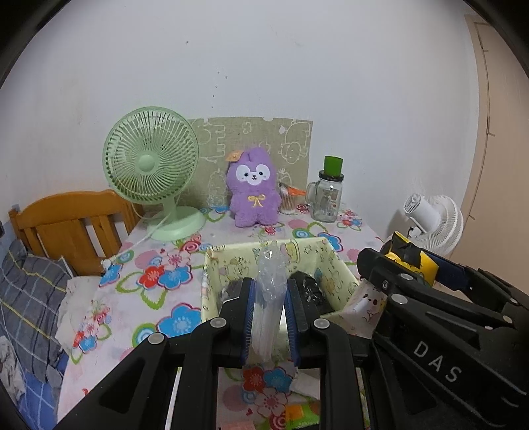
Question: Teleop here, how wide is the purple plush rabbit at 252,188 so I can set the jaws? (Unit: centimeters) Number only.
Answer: 12.8

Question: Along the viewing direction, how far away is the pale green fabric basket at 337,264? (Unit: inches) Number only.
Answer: 11.2

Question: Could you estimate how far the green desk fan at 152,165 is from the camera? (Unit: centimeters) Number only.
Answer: 33.4

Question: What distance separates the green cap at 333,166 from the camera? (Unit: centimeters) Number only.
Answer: 50.3

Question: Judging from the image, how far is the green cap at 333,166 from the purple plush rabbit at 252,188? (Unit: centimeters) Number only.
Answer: 22.2

